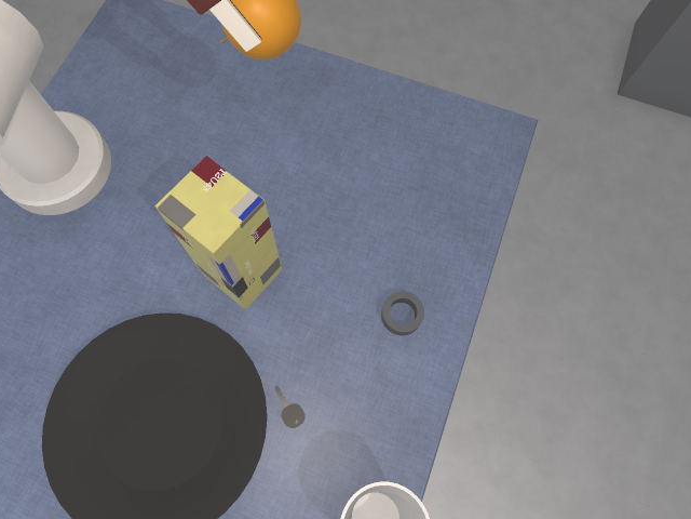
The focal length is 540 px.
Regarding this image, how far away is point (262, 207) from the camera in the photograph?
1.600 ft

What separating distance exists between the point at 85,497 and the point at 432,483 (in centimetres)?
82.3

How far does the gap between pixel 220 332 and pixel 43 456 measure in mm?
222

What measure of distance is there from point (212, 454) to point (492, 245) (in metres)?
0.41

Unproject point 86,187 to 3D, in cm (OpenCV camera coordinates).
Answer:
(-32.1, -8.9, 66.1)

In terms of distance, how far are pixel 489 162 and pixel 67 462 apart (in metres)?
0.61

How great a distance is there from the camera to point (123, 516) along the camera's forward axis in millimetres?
551

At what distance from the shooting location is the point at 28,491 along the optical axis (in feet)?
1.86

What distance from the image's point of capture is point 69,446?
573mm

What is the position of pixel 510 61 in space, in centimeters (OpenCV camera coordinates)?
(48.0, -57.8, 158.9)

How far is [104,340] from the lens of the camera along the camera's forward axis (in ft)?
1.99

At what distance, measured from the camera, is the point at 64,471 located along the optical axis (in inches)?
22.08

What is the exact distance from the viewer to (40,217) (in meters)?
0.68

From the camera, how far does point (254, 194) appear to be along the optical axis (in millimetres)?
481

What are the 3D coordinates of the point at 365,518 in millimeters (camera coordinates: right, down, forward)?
(21, 271, 567)

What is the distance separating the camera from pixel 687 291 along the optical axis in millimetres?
1361

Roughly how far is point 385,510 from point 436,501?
2.236ft
